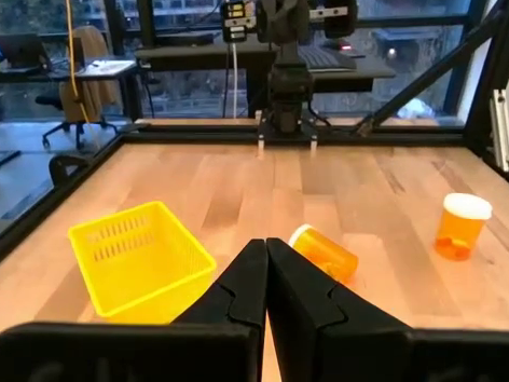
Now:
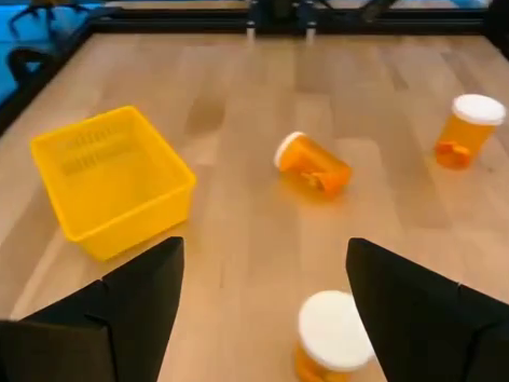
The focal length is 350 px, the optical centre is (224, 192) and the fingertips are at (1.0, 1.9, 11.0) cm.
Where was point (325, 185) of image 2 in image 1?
[334, 273]
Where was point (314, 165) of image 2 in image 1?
[323, 255]
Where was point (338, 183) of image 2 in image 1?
[346, 272]
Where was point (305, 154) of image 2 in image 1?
[315, 246]
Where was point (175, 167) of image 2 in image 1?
[197, 254]
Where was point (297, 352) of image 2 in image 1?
out of view
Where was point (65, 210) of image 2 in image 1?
[97, 290]
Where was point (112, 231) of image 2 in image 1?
[140, 307]
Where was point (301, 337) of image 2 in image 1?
out of view
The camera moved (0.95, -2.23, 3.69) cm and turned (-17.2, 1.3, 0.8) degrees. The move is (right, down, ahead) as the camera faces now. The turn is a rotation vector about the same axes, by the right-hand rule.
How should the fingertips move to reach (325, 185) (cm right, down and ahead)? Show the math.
Match in image 1: (334, 273)
Lens distortion: small
With the camera's turn undone = (334, 273) rotated by (17.2, -1.3, -0.8) degrees = (323, 165)
Disparity in y = 165 − 185 = -20 px
Pixels from centre = 165 − 192 = -27 px
Depth = (focal length × move down − pixels from centre × move ahead) ÷ disparity = (350 × (-2.23) − (-27) × 3.69) ÷ (-20) = (-780.5 − (-99.63)) ÷ (-20) = -680.87 ÷ (-20) = 34.0 cm
Right of the camera = (x − centre x) × depth ÷ focal length = (325 − 224) × 34.0 ÷ 350 = 9.8 cm
Down from the camera = (y − centre y) × depth ÷ focal length = (185 − 192) × 34.0 ÷ 350 = -0.7 cm
From the fingertips = (right, down, depth) − fingertips = (9.8, -0.7, 34.0) − (1.0, 1.9, 11.0) = (8.8, -2.6, 23.0) cm
If I closed now, would that point be between the fingertips? no
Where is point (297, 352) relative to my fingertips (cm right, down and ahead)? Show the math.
Match in image 1: out of view, so can't triangulate
Depth by eye ≈ 23.9 cm
Right of the camera = (x − centre x) × depth ÷ focal length = (297 − 224) × 23.9 ÷ 350 = 5.0 cm
Down from the camera = (y − centre y) × depth ÷ focal length = (352 − 192) × 23.9 ÷ 350 = 10.9 cm
From the fingertips = (right, down, depth) − fingertips = (5.0, 10.9, 23.9) − (1.0, 1.9, 11.0) = (4.0, 9.0, 12.9) cm
If I closed now, would that point be between the fingertips? no
